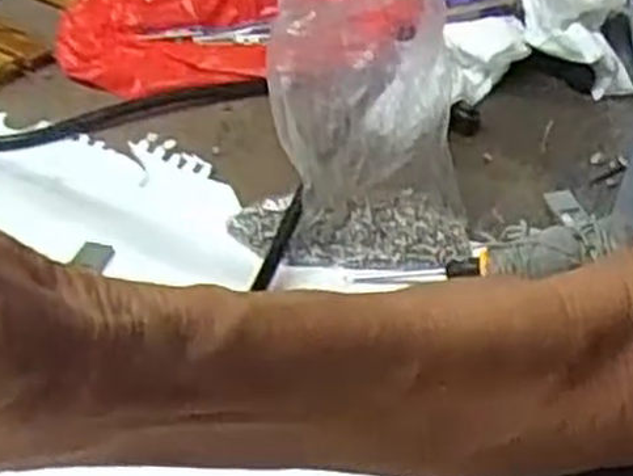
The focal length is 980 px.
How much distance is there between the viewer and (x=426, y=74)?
42.9 centimetres

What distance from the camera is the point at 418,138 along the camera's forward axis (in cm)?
43.6

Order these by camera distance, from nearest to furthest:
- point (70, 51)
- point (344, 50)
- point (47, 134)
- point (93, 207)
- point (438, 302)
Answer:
1. point (438, 302)
2. point (344, 50)
3. point (93, 207)
4. point (47, 134)
5. point (70, 51)

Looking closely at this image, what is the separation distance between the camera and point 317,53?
0.408 m

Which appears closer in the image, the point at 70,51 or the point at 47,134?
the point at 47,134

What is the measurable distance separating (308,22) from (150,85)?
158 mm

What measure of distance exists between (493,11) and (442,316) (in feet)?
1.112

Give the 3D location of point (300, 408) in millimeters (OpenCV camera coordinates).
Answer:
(-4, 39, 226)

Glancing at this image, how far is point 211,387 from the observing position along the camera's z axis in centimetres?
20.6

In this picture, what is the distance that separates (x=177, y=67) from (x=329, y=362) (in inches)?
13.90

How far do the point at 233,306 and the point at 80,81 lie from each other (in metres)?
0.371

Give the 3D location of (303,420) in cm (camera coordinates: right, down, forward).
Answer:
(-0.3, 4.3, 22.9)

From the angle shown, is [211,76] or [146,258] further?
[211,76]

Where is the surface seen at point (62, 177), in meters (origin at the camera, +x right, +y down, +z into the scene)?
(-0.121, -0.029, 0.474)

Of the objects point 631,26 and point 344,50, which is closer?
point 344,50

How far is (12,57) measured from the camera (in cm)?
56.2

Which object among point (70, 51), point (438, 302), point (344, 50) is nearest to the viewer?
point (438, 302)

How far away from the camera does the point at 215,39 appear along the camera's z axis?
1.863 ft

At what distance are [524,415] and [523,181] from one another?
21.5cm

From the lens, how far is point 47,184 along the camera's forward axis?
0.468 metres

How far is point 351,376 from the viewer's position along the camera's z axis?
23.0 cm

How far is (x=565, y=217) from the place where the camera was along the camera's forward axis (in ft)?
1.440

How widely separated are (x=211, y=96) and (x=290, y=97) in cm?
13.0
